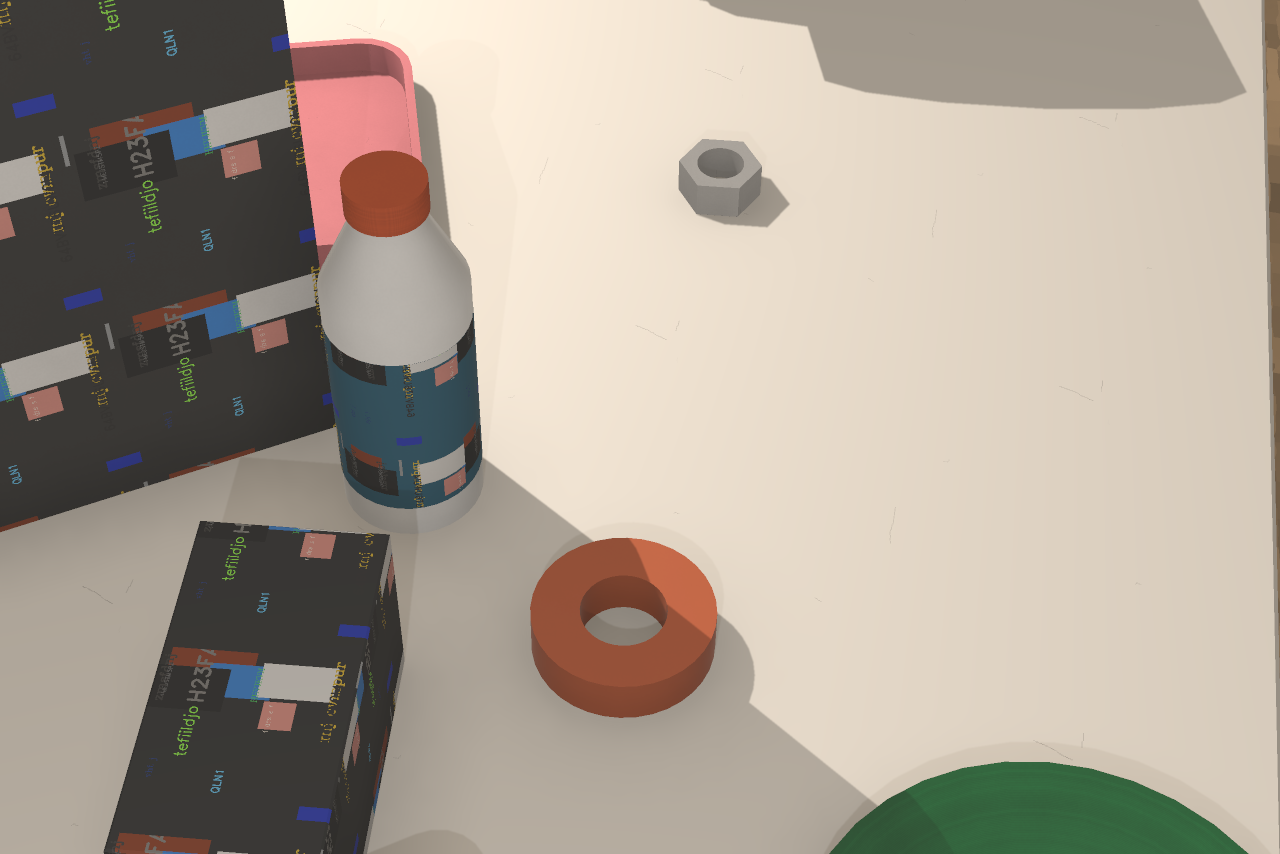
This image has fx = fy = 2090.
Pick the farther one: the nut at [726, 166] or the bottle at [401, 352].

The nut.

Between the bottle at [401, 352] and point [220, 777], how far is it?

About 16.7 centimeters.

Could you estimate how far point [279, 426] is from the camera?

About 82.9 centimeters.

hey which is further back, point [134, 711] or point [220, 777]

Point [134, 711].

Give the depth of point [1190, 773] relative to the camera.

About 73.8 centimeters.

